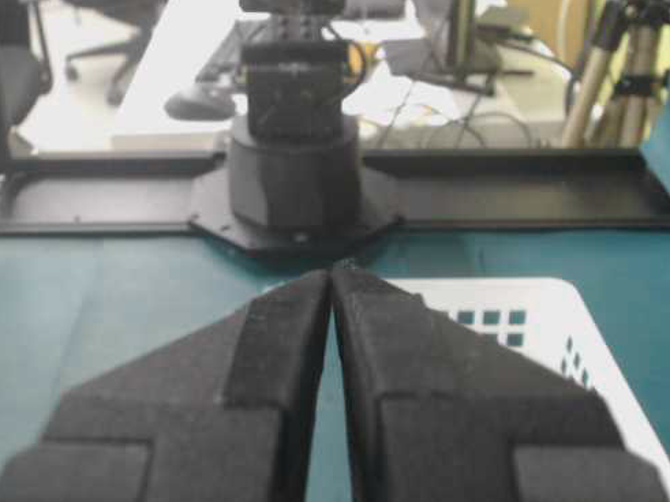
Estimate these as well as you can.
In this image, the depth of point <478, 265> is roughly 77.7cm.
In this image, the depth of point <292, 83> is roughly 74.1cm.
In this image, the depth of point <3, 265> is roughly 75.2cm.
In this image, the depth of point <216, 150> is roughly 95.1cm.
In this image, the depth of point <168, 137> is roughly 122.0cm.
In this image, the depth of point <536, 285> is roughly 55.3cm.
